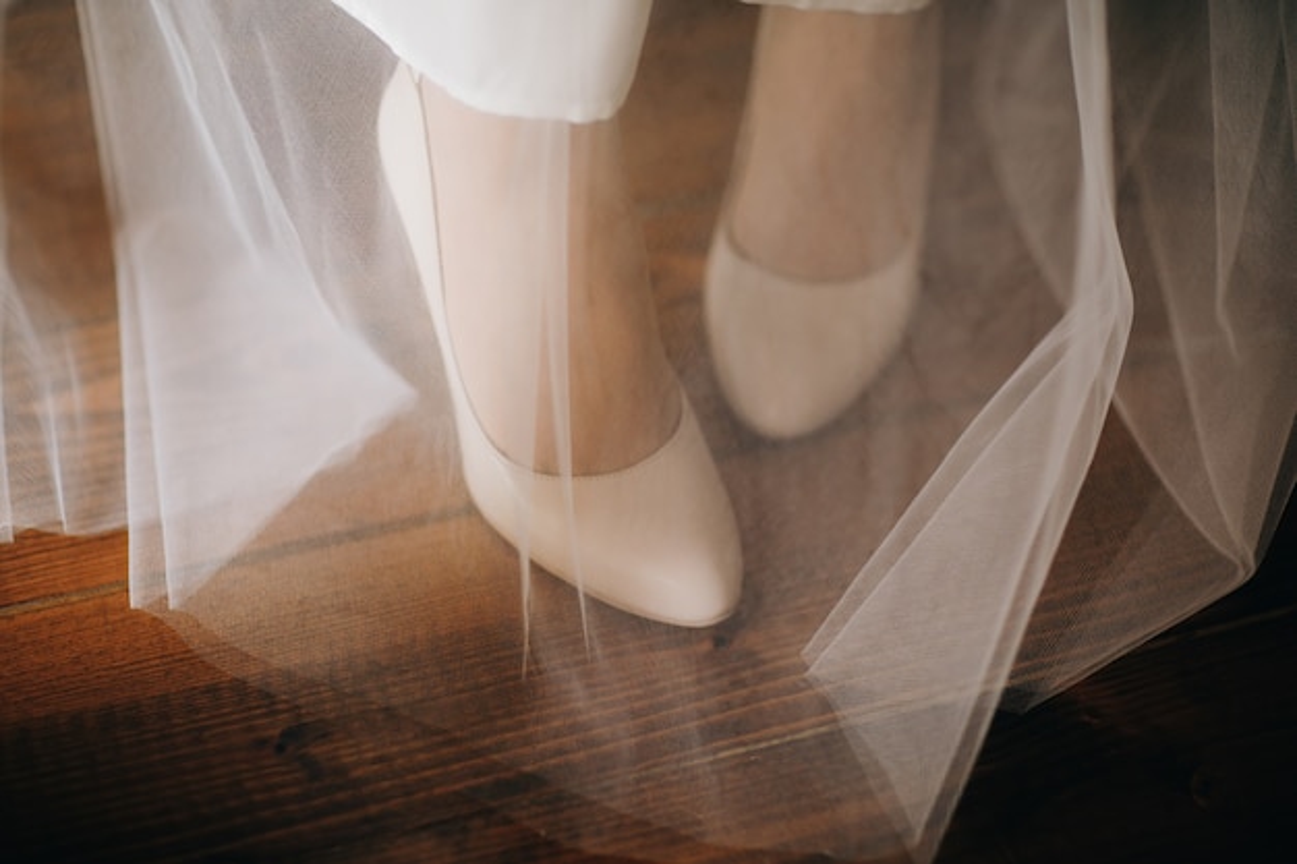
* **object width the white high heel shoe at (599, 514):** 7.7 centimeters
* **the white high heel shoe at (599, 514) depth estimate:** 57.6 centimeters
